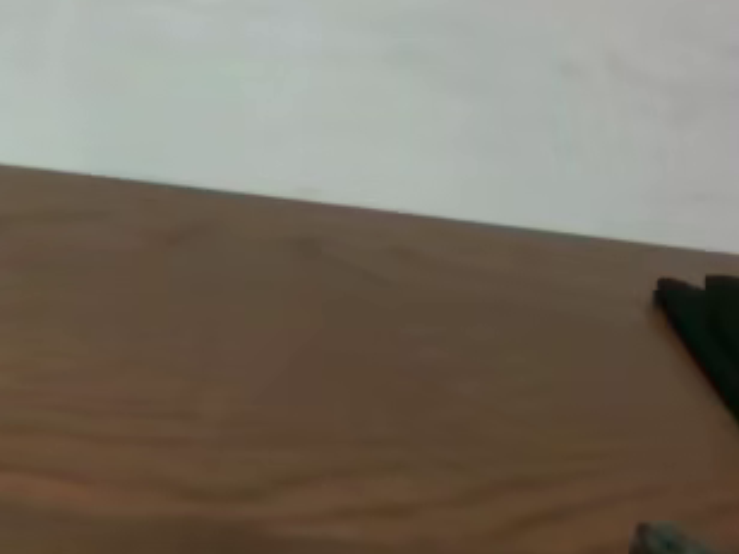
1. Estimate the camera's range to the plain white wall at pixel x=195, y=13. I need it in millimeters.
around 544 millimeters
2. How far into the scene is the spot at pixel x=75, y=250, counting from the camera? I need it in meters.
around 0.476 meters
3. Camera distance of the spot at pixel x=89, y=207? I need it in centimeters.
around 53.1 centimeters
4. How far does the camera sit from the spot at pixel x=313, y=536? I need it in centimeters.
around 31.8 centimeters
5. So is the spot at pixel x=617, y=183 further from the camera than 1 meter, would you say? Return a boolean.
false
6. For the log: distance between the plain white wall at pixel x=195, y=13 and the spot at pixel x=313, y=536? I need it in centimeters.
around 38.4 centimeters
